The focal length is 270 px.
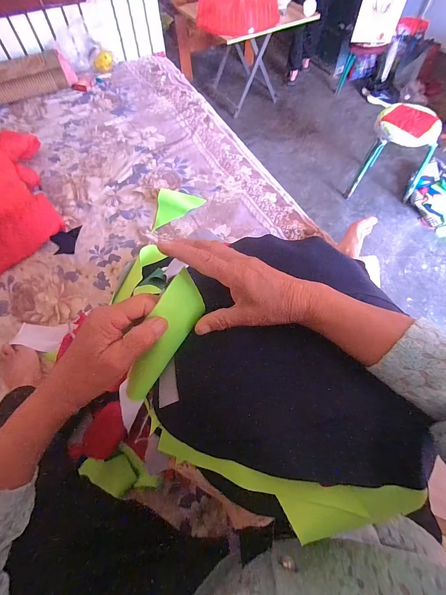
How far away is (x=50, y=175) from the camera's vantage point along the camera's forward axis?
88.5 centimetres

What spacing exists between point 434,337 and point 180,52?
8.632 ft

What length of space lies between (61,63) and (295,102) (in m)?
1.784

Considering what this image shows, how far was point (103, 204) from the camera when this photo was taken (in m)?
0.845

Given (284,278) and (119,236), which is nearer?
(284,278)

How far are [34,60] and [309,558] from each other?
1.650 m

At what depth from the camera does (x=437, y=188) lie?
173.0cm

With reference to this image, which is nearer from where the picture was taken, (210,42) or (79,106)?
(79,106)

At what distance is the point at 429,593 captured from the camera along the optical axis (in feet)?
0.634

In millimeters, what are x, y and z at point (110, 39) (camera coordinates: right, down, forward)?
(-480, -1100, 1166)

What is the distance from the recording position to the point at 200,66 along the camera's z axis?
214.2 centimetres

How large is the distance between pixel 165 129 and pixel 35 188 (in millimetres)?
503

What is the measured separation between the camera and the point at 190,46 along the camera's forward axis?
2.026m

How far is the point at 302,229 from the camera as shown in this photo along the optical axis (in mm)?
813

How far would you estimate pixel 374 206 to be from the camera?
1725 millimetres

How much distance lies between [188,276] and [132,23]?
151.0 cm

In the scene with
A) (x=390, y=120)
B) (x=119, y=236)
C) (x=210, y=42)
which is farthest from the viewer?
(x=210, y=42)

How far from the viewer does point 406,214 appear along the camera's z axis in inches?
65.91

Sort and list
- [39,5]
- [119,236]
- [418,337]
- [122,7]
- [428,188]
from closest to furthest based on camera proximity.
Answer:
[418,337] < [119,236] < [39,5] < [122,7] < [428,188]

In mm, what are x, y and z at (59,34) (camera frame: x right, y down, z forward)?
(-644, -1034, 1078)

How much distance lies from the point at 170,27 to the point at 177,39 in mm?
73

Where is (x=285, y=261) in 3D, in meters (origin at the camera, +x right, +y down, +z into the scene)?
(0.094, -0.054, 0.410)

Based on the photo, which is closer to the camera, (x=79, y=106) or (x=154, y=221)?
(x=154, y=221)
